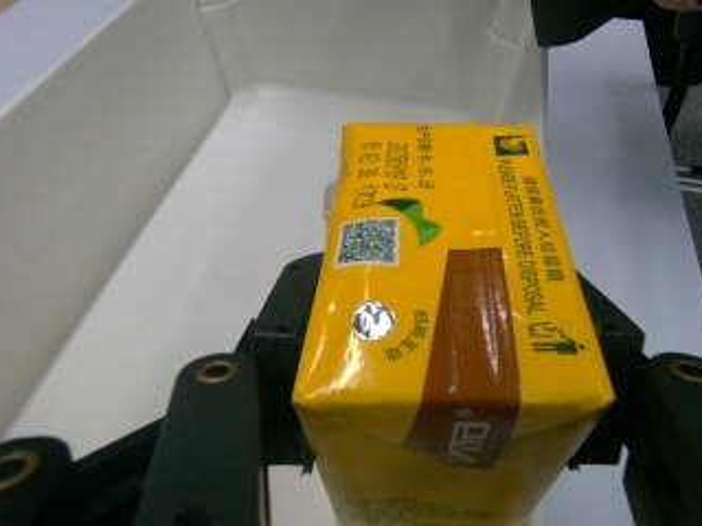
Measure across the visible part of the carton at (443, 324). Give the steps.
True size ≈ 4.1 cm
Endpoints: (308, 324), (591, 324)
Size in pixels = 591 − 308 = 283 px
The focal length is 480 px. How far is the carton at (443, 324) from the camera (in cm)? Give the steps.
Distance from the camera = focal length × true size / size in pixels = 480 × 4.1 / 283 = 7.0 cm
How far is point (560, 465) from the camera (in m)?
0.07
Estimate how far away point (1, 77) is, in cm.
32.0
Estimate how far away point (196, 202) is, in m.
0.25
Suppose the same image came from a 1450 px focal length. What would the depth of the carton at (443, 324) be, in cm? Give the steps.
Distance from the camera = focal length × true size / size in pixels = 1450 × 4.1 / 283 = 21.0 cm
